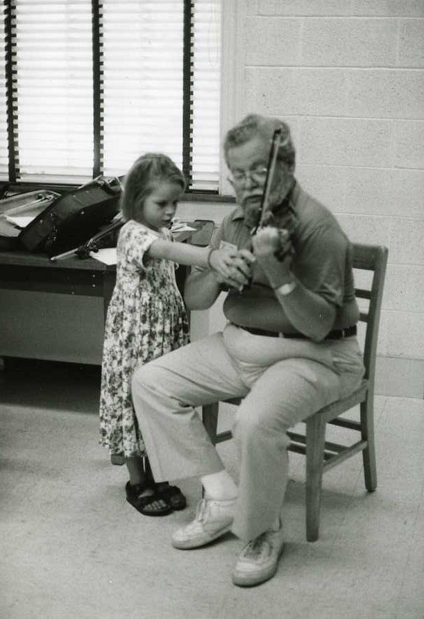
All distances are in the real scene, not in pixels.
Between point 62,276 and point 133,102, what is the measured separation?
98 cm

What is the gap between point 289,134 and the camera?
215cm

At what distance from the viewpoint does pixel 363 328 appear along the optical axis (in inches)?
138

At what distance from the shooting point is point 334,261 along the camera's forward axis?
2.09 meters

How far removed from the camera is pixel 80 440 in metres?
3.03

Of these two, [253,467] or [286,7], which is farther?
[286,7]

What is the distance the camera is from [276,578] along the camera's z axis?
2.14 meters

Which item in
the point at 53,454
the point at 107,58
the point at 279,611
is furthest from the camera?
the point at 107,58

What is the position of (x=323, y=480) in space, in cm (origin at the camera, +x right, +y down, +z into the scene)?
(37, 56, 273)

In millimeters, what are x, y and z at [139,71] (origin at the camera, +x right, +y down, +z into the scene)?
(-310, -1013, 3523)

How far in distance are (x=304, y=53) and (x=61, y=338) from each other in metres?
1.63

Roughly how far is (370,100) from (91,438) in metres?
1.68

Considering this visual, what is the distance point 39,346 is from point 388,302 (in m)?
1.58

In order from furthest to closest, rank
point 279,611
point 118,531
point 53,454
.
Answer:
1. point 53,454
2. point 118,531
3. point 279,611

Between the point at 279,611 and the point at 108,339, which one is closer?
the point at 279,611

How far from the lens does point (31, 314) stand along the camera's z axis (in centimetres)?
380

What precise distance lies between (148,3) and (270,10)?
0.54m

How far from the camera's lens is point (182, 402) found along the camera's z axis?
2.30m

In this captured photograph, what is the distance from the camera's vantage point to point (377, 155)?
3.28 meters

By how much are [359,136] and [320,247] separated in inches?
52.4

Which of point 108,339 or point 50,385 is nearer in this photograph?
point 108,339

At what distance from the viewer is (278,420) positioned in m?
2.08

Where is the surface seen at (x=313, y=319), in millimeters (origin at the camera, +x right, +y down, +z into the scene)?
(251, 25, 2051)
